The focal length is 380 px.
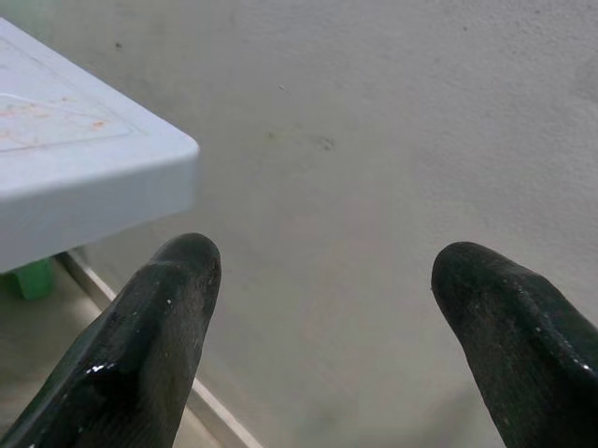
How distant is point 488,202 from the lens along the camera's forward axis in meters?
0.35

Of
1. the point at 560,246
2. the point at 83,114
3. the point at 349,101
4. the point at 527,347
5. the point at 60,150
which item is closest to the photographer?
the point at 527,347

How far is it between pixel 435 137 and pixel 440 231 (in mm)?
93

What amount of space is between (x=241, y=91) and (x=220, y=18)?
0.09 m

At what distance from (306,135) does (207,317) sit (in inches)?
14.74

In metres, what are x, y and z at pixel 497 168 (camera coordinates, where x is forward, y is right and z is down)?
(0.333, 0.169, -0.050)

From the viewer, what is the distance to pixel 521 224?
33.5cm

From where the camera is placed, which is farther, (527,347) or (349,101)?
(349,101)

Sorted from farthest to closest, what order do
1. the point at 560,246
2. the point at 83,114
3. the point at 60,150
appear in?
1. the point at 560,246
2. the point at 83,114
3. the point at 60,150

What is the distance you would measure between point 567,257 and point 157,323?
0.36 meters

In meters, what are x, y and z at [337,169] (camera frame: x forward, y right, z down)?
(0.434, 0.039, -0.063)

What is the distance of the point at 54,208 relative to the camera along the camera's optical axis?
17.8 centimetres

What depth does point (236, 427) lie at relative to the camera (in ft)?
2.53

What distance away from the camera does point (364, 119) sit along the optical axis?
0.40m

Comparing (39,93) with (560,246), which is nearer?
(39,93)

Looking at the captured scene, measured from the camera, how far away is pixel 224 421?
0.78 m

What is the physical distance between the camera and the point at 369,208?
1.396 feet

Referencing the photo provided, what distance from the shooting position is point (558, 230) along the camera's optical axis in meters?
0.32

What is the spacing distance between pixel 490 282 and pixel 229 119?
480 mm

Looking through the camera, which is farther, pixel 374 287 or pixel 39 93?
pixel 374 287

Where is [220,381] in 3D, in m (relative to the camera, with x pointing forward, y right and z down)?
(0.772, -0.167, 0.317)

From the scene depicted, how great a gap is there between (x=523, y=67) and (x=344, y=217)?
228mm

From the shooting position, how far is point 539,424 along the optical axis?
6.4 cm
